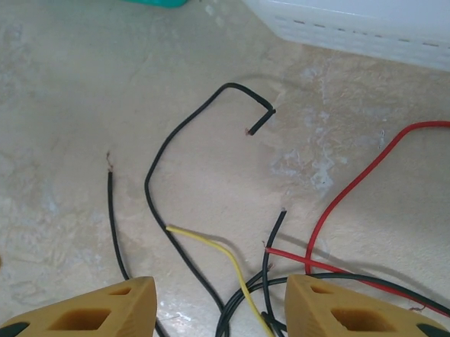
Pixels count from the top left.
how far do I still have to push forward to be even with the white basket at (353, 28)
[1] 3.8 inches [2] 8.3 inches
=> 1
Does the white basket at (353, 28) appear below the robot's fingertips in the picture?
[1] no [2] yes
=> 1
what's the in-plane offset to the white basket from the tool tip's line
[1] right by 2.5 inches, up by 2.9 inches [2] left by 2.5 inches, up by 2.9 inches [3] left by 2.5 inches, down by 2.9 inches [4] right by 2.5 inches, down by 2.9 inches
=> 1
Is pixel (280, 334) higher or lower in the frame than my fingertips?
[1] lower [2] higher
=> 1
